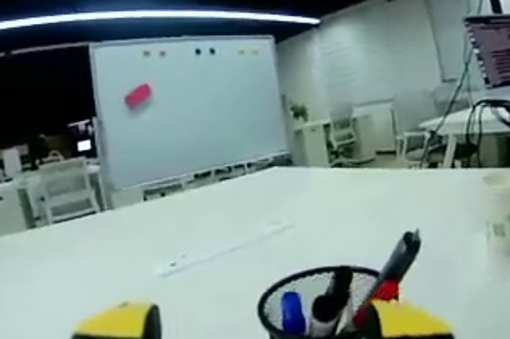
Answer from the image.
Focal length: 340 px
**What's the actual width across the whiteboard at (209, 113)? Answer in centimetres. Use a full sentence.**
In reality, the whiteboard at (209, 113) is 57.6 cm wide.

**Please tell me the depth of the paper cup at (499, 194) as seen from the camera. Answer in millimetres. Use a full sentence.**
From the lens, the paper cup at (499, 194) is about 326 mm away.

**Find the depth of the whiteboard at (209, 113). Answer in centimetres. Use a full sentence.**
The distance from the camera to the whiteboard at (209, 113) is 146.6 cm.

